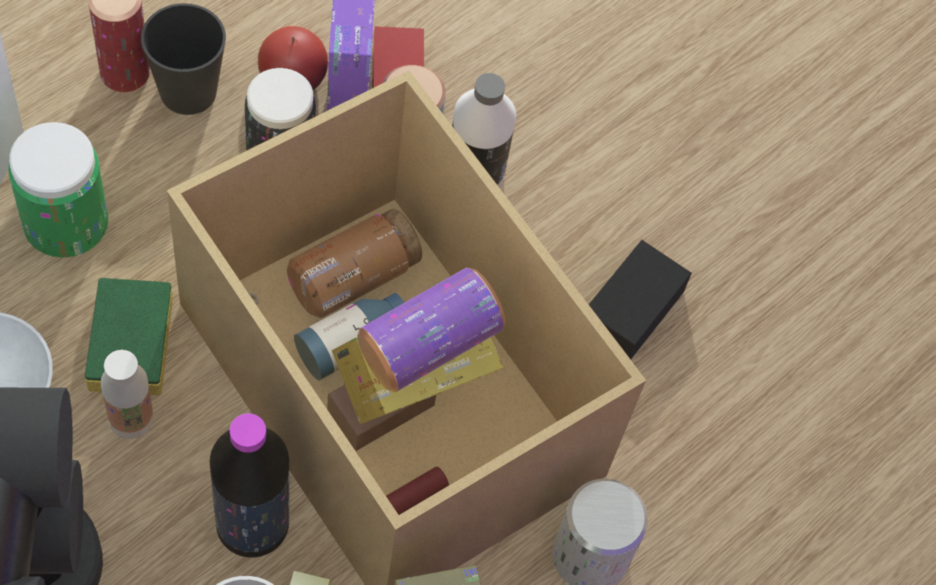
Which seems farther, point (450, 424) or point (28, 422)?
point (450, 424)

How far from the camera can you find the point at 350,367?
1662 mm

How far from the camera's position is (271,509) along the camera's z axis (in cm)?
158.0

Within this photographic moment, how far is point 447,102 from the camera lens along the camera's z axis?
1.935 meters

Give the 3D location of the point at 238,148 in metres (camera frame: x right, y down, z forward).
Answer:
(-0.244, -0.152, 1.883)

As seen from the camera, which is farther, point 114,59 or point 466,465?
point 114,59

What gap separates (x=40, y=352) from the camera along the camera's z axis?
1722 millimetres

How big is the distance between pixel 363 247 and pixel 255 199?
13.0 cm

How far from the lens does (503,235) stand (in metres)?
1.651

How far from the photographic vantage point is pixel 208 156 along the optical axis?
6.151 ft

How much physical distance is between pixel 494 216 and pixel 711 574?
404mm

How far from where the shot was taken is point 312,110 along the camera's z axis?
5.905ft

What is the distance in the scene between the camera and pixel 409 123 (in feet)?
5.654

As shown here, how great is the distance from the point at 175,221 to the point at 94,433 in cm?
23.9

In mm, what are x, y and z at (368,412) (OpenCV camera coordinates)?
(-92, 112, 1658)

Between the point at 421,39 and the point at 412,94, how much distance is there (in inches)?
10.01
